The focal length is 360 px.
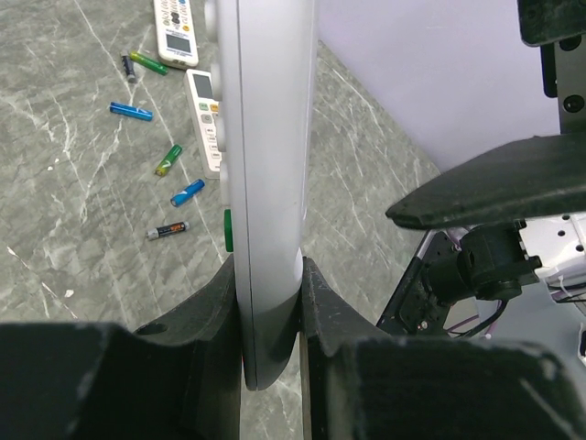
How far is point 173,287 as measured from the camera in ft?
1.126

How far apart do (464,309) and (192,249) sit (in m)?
0.423

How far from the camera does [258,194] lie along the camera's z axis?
0.077 meters

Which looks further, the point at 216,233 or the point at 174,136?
the point at 174,136

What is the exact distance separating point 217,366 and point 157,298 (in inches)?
11.39

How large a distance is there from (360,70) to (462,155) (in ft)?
0.858

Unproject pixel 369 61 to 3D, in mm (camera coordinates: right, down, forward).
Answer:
(150, -310, 690)

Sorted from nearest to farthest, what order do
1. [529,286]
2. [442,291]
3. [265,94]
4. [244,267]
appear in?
[265,94]
[244,267]
[442,291]
[529,286]

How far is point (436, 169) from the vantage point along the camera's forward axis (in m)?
0.683

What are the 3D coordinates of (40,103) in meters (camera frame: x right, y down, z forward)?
(-0.251, -0.119, 0.354)

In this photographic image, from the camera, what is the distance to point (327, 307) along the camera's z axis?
0.092 meters

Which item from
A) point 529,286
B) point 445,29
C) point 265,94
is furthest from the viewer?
point 529,286

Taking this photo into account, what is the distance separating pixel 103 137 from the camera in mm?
372

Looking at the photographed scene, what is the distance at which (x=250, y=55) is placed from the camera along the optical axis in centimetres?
6.2

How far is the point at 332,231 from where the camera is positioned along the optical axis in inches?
18.82

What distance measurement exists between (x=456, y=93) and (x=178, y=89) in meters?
0.482

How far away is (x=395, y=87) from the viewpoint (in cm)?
69.0

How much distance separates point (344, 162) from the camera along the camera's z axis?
55.1cm

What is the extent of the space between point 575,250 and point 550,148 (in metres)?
0.365

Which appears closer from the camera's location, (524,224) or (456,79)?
(524,224)

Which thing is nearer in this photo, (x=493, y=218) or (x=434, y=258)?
(x=493, y=218)

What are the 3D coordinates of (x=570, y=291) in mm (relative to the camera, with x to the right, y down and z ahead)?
(534, 132, 679)

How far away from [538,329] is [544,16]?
2.209 ft
